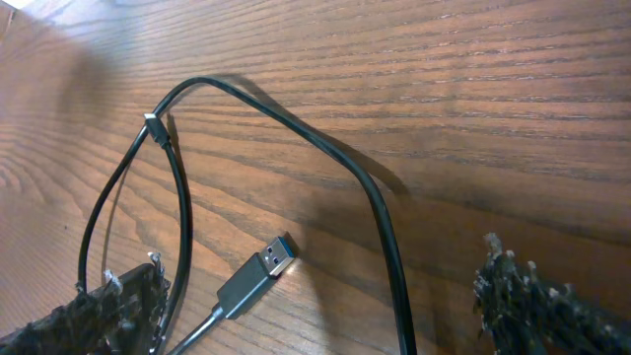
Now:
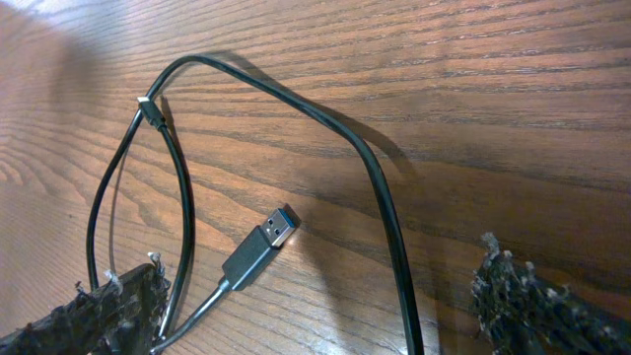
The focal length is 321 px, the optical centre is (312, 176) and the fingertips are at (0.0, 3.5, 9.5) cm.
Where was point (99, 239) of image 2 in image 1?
[92, 253]
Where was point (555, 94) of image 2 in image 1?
[563, 141]
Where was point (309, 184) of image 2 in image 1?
[310, 214]
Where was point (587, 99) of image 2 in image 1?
[594, 149]
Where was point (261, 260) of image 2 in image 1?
[258, 289]
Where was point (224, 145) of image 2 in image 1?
[227, 167]
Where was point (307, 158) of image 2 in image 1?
[310, 187]
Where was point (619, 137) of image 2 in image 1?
[627, 190]
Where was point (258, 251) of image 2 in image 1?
[255, 280]
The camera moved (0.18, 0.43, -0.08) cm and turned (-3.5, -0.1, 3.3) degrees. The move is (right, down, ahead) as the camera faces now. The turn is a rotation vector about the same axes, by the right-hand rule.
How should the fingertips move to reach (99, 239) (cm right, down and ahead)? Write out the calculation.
Same point in image 1: (92, 253)
Lens distortion: small
Without the rotation = (92, 253) rotated by (3.5, 0.1, -3.3) degrees = (100, 245)
Disparity in y = 245 - 239 = 6 px, too small to triangulate
Depth ≈ 23.0 cm
Right of the camera ≈ -15.5 cm
Down from the camera ≈ 4.6 cm
Offset = (right, down, depth) - fingertips = (-15.5, 4.6, 23.0) - (0.0, 3.5, 9.5) = (-15.5, 1.1, 13.5) cm
Would the fingertips close on that exact spot? no
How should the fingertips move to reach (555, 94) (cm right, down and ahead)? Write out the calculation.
Same point in image 1: (563, 141)
Lens distortion: small, but there's too little parallax to triangulate reliably
Depth ≈ 9.8 cm
Right of the camera = (x - centre x) * depth / focal length = (555 - 312) * 9.8 / 321 = 7.4 cm
Down from the camera = (y - centre y) * depth / focal length = (94 - 176) * 9.8 / 321 = -2.5 cm
Offset = (right, down, depth) - fingertips = (7.4, -2.5, 9.8) - (0.0, 3.5, 9.5) = (7.4, -6.0, 0.3) cm
Would the fingertips close on that exact spot? no
